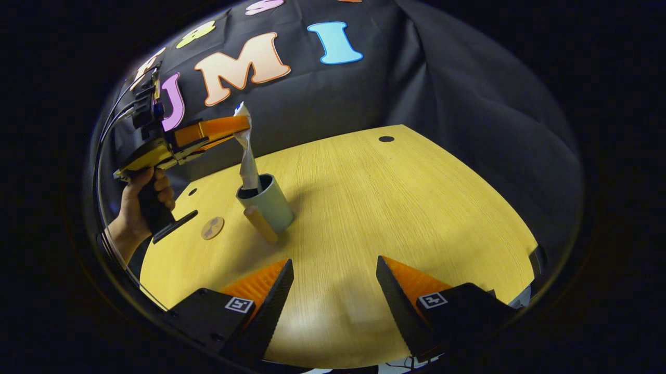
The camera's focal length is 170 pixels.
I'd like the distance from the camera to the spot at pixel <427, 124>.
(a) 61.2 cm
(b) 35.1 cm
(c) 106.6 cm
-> a
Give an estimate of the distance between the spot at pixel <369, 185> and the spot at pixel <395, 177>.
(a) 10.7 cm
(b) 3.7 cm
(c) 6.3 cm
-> c
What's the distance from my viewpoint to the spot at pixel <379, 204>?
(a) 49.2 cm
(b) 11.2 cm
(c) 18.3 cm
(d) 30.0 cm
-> d
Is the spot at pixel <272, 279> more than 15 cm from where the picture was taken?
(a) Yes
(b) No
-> b
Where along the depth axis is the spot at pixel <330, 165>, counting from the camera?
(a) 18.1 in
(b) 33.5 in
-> a
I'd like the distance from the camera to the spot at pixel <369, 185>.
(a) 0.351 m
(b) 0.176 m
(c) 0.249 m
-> a
